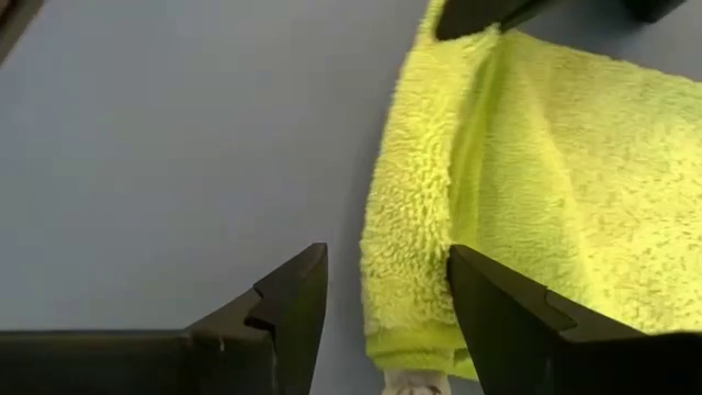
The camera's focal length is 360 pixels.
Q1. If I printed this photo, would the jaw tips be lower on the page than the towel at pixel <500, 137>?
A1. Yes.

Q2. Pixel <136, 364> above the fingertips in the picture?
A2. No.

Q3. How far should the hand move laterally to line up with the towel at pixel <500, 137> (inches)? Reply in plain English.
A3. 2in right, approximately.

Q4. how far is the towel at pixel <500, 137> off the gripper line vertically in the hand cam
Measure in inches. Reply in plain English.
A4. The towel at pixel <500, 137> is 1in up.

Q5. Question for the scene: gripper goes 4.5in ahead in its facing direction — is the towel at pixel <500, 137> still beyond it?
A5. no

